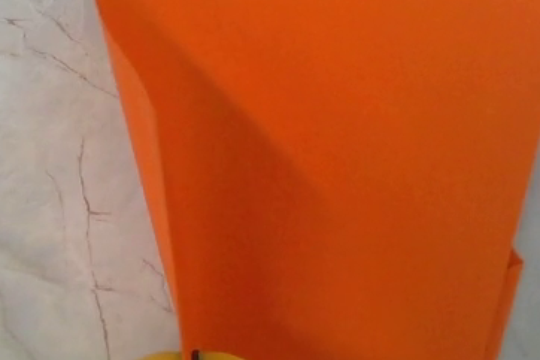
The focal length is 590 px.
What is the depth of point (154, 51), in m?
0.127
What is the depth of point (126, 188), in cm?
11.7
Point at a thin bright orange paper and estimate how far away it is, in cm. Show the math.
Location: (334, 84)
Opposite edges: (128, 122), (515, 224)
Span in pixels = √((515 − 128)² + (224 − 122)²) = 400 px
True span ≈ 7.8 cm
Distance = focal length × true span ÷ span in pixels = 590 × 7.8 ÷ 400 = 11.5 cm
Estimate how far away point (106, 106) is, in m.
0.124
